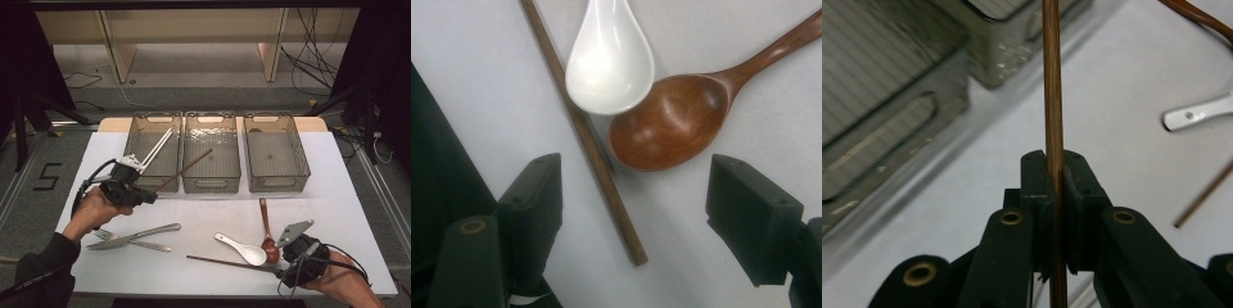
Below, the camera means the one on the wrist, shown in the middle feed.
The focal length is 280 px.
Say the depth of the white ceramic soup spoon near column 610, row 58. roughly 137 mm
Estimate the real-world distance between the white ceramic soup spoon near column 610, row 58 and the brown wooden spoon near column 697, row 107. roughly 48 mm
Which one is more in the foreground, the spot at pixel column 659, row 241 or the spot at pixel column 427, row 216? the spot at pixel column 659, row 241
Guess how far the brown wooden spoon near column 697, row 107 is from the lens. roughly 132 mm
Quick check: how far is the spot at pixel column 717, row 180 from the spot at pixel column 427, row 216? roughly 173 mm
